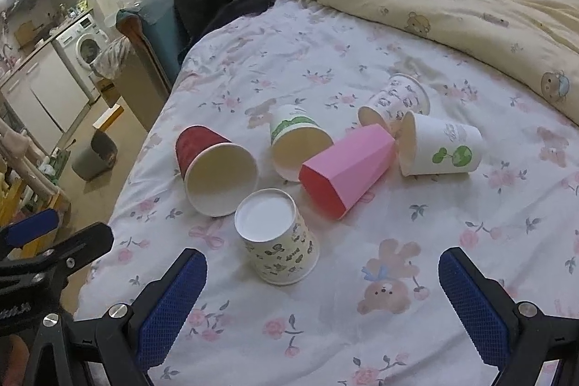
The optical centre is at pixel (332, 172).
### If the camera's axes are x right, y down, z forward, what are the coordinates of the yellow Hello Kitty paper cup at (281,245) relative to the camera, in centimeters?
(-3.2, 5.9, 21.7)

